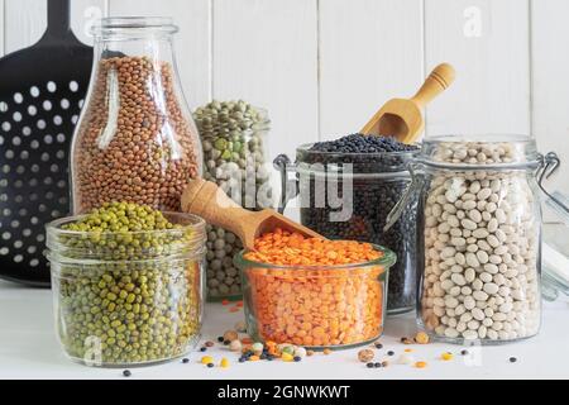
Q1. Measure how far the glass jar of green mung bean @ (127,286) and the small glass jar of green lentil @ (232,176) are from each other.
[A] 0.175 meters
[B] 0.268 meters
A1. A

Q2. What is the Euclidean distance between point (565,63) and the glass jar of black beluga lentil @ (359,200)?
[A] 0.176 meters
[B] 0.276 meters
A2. B

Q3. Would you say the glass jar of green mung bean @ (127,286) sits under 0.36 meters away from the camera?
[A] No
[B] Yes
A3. A

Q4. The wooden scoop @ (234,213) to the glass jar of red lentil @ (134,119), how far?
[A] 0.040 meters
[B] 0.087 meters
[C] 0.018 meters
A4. B

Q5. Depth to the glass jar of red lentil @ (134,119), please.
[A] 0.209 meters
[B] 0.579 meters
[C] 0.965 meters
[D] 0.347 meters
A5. C

